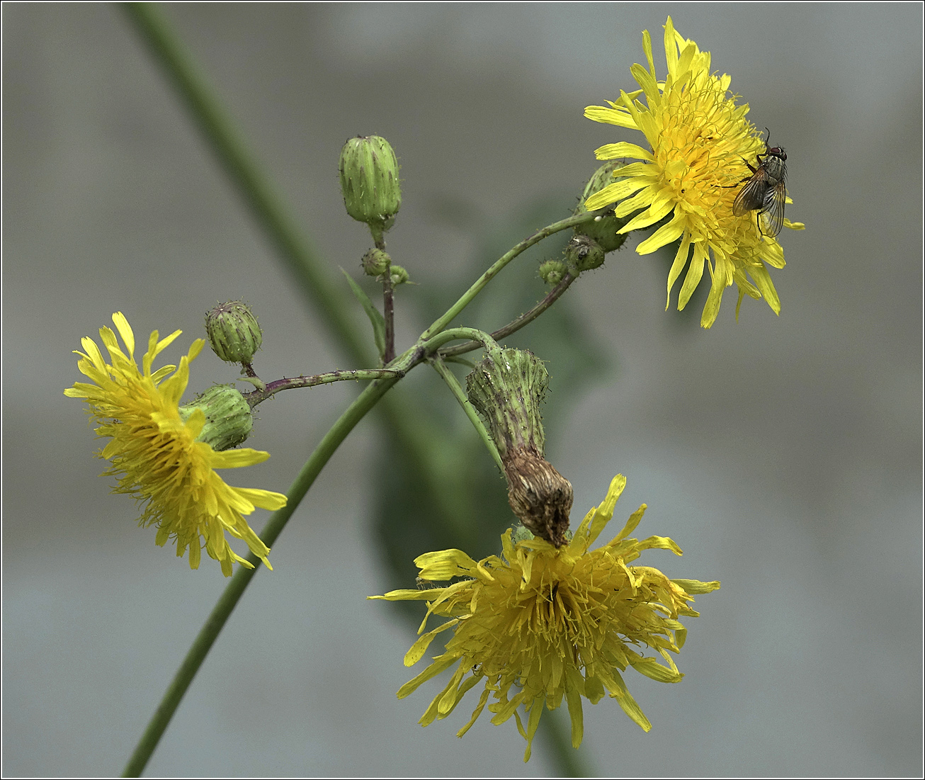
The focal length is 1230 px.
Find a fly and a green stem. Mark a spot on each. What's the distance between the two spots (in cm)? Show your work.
Fly: at (765, 190), depth ≈ 10.5 cm
Green stem: at (247, 576), depth ≈ 11.2 cm
Offset in the image plane ≈ 5.7 cm
Depth offset = 11.2 - 10.5 = 0.7 cm
Distance = √(offset in the image plane² + depth offset²) = √(5.7² + 0.7²) = 5.7 cm
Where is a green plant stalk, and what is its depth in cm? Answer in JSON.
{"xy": [501, 265], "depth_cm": 10.2}
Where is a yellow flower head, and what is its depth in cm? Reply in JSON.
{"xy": [552, 622], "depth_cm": 9.9}
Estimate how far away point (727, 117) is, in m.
0.110
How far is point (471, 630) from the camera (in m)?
0.100
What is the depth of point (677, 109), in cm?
10.7
